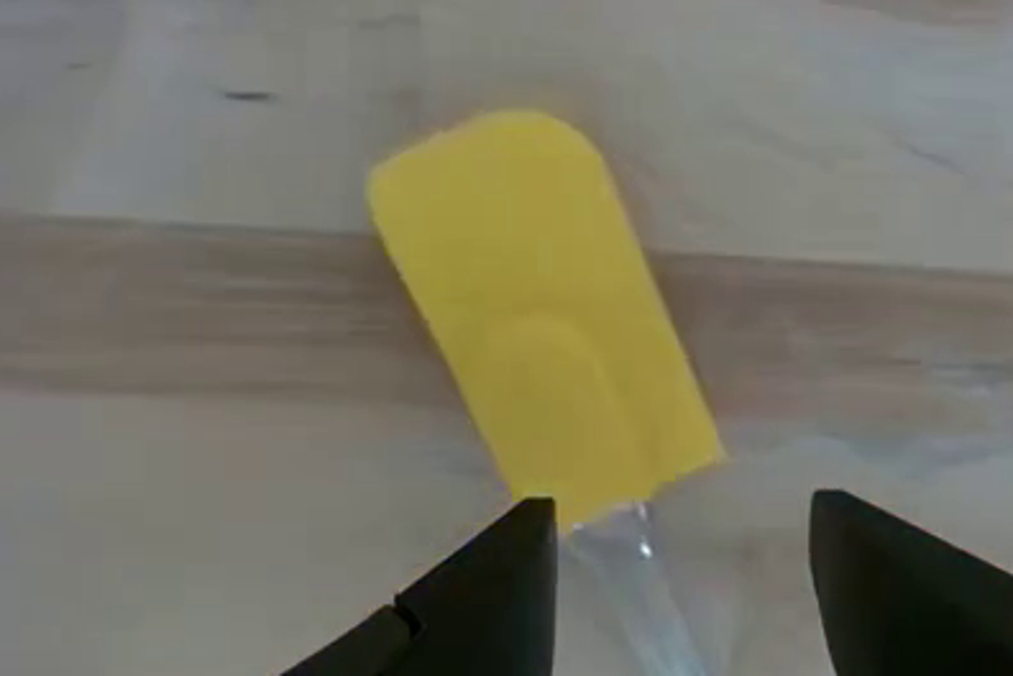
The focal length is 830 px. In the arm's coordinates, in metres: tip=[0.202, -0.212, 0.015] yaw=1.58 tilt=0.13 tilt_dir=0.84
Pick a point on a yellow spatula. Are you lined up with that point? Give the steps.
Yellow spatula: at (541, 313)
Where the gripper would land: (654, 450)
Offset right in the image: about -0.016 m
Offset up in the image: about 0.022 m
Image right, in the arm's axes = (cos(yaw), sin(yaw)) = (cos(1.58), sin(1.58)) = (-0.009, 1.000)
Image up, in the arm's axes = (-sin(yaw), cos(yaw)) = (-1.000, -0.009)
Move = offset right * image right + offset up * image up = -0.016 * (-0.009, 1.000) + 0.022 * (-1.000, -0.009) = (-0.022, -0.016) m
Goal = tip + move = (0.202, -0.212) + (-0.022, -0.016) = (0.180, -0.228) m
Length of the move = sqrt((-0.022)^2 + (-0.016)^2) = 0.027 m
Lined up (within 0.02 m)? 0.027 >= 0.02, so no
